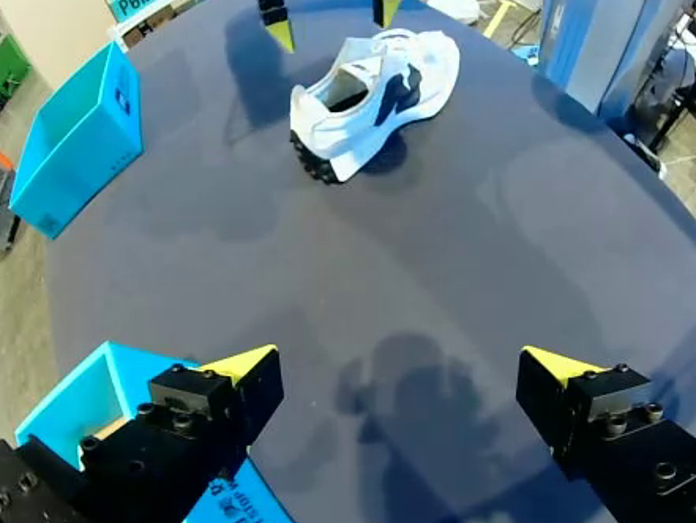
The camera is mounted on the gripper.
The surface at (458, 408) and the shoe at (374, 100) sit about 0.34 meters from each other.
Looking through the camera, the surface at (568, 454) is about 0.06 meters away.
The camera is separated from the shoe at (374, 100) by 0.34 meters.
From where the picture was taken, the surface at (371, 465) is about 0.29 meters away.
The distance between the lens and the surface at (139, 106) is 0.58 meters.
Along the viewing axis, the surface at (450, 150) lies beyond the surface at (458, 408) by 0.10 meters.
